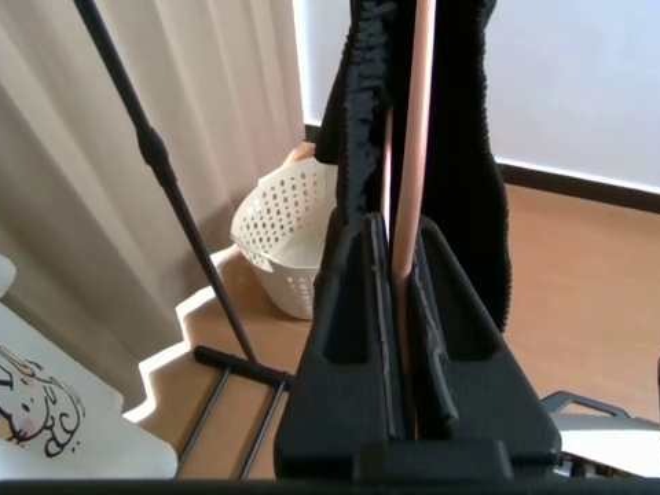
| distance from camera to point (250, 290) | 142.7 centimeters |
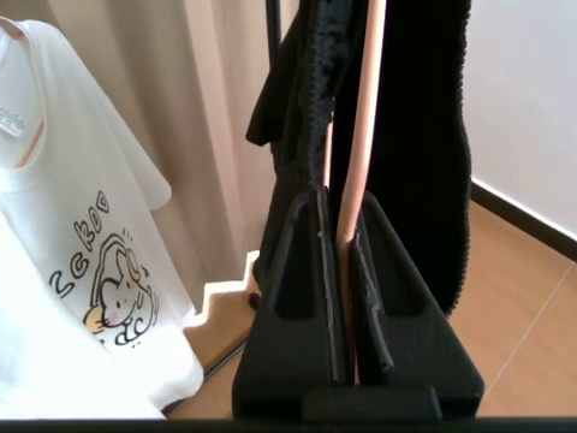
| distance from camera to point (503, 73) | 127.4 centimeters |
